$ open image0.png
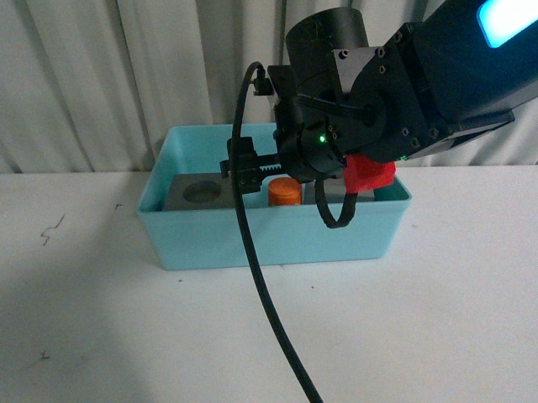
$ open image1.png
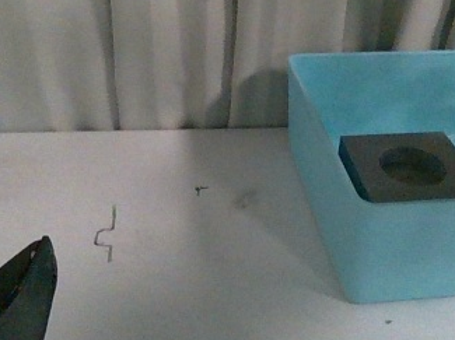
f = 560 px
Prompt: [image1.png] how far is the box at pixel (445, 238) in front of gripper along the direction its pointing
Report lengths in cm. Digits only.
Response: 20.9

